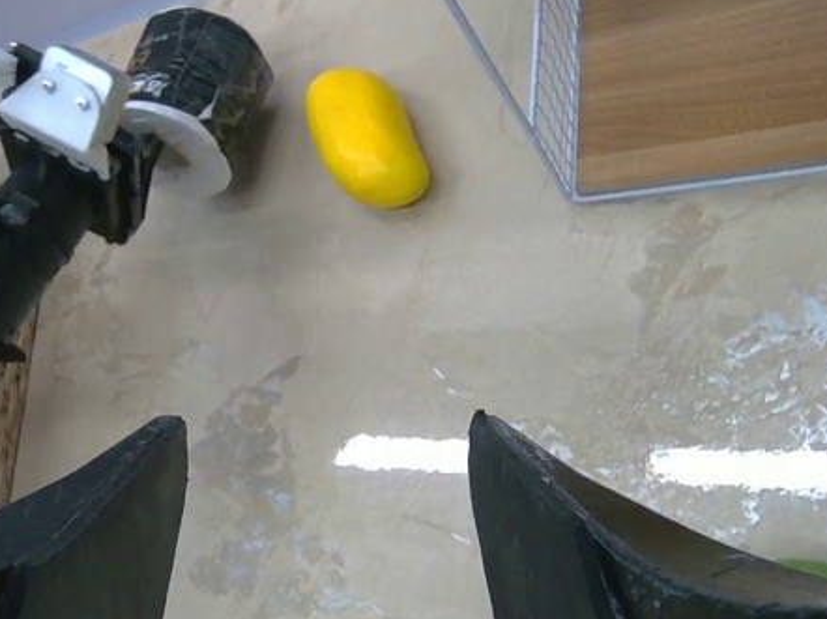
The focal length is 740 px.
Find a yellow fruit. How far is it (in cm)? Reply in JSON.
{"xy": [360, 126], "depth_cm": 47.4}
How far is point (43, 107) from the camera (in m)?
0.380
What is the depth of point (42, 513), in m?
0.091
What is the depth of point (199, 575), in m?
0.510
